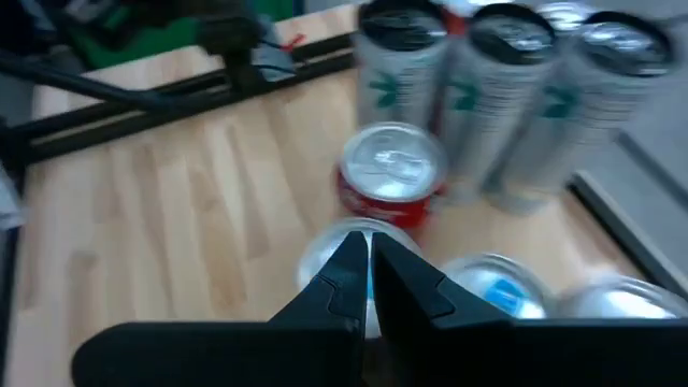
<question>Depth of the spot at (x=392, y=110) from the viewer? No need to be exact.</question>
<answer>Approximately 9 inches</answer>
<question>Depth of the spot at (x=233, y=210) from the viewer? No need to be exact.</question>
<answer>Approximately 19 inches</answer>
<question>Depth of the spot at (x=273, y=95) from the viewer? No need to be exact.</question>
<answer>Approximately 24 inches</answer>
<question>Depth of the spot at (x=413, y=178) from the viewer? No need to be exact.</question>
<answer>Approximately 7 inches</answer>
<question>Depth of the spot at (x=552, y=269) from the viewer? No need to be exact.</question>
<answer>Approximately 17 inches</answer>
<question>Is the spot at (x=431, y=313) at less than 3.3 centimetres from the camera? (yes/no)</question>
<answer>No</answer>
